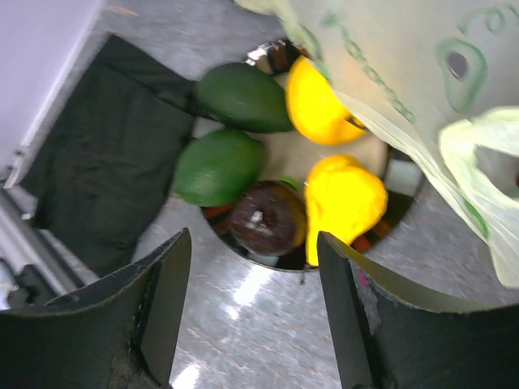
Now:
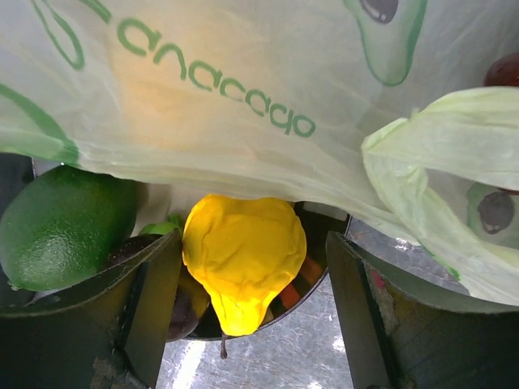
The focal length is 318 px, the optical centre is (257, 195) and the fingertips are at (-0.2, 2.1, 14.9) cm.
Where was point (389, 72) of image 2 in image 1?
[457, 103]
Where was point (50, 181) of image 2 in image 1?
[214, 137]
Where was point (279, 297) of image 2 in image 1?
[353, 244]
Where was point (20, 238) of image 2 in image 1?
[189, 167]
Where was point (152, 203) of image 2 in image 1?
[271, 166]
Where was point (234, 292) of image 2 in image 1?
[331, 227]
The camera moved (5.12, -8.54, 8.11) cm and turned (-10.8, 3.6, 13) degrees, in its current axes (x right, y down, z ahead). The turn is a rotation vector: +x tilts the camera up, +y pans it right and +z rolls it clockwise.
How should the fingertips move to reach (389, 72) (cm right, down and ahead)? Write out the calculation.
In image 1: (457, 103)
Lens distortion: small
Without the rotation = (457, 103) rotated by (10.8, -3.6, -13) degrees = (413, -6)
Disparity in y = -6 - 72 = -78 px
Pixels from centre = -6 - 195 = -201 px
Depth = (focal length * move down - pixels from centre * move ahead) / disparity = (318 * (-8.54) - (-201) * 8.11) / (-78) = (-2715.72 - (-1630.11)) / (-78) = -1085.61 / (-78) = 13.9 cm
Right of the camera = (x - centre x) * depth / focal length = (389 - 257) * 13.9 / 318 = 5.8 cm
Down from the camera = (y - centre y) * depth / focal length = (72 - 195) * 13.9 / 318 = -5.4 cm
From the fingertips = (right, down, depth) - fingertips = (5.8, -5.4, 13.9) - (-0.2, 2.1, 14.9) = (6.0, -7.5, -1.0) cm
Between the fingers? no
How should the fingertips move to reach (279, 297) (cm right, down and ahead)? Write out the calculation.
In image 1: (353, 244)
Lens distortion: small
Without the rotation = (353, 244) rotated by (10.8, -3.6, -13) degrees = (333, 164)
Disparity in y = 164 - 297 = -133 px
Pixels from centre = 164 - 195 = -31 px
Depth = (focal length * move down - pixels from centre * move ahead) / disparity = (318 * (-8.54) - (-31) * 8.11) / (-133) = (-2715.72 - (-251.41)) / (-133) = -2464.31 / (-133) = 18.5 cm
Right of the camera = (x - centre x) * depth / focal length = (279 - 257) * 18.5 / 318 = 1.3 cm
Down from the camera = (y - centre y) * depth / focal length = (297 - 195) * 18.5 / 318 = 5.9 cm
From the fingertips = (right, down, depth) - fingertips = (1.3, 5.9, 18.5) - (-0.2, 2.1, 14.9) = (1.5, 3.8, 3.6) cm
Between the fingers? no
